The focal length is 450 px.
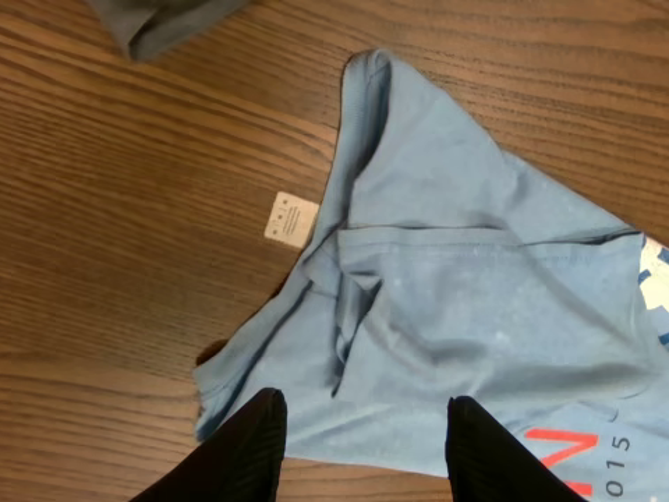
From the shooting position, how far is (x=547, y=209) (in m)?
0.261

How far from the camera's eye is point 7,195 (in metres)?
0.237

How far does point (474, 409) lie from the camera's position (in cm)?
8.1

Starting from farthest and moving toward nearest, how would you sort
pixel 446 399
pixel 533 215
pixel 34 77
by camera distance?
pixel 446 399, pixel 533 215, pixel 34 77

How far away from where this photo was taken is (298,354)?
26.8 cm

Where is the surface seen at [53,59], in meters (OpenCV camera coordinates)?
(-0.133, -0.091, 0.225)

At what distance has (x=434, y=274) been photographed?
0.869ft

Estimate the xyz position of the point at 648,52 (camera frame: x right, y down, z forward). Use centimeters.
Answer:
(18.2, -11.5, 24.6)

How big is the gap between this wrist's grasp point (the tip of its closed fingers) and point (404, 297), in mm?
175

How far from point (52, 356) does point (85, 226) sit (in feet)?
0.248

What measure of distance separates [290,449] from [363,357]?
75 mm

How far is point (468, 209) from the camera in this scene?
25.7 cm

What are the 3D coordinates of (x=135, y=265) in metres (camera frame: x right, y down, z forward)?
(-0.105, 0.008, 0.250)

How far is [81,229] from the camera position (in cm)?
24.3

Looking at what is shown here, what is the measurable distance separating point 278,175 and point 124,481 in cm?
20.5

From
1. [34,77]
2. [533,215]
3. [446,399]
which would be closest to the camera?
[34,77]

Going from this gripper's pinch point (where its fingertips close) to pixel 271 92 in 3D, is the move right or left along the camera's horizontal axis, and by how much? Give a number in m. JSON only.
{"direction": "left", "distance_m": 0.039}

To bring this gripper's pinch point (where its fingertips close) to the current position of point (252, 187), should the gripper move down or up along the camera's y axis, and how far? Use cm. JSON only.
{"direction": "up", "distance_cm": 6.8}

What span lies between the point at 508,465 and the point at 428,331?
215mm

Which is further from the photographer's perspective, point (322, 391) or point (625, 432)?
point (625, 432)

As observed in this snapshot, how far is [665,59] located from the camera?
0.811 feet

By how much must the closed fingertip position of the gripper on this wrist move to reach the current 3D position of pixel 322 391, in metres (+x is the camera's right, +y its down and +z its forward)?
(-0.013, 0.050, 0.179)

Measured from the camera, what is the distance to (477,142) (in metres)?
0.249

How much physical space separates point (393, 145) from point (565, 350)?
17.5 centimetres

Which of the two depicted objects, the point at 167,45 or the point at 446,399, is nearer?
the point at 167,45

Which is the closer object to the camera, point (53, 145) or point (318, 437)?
point (53, 145)
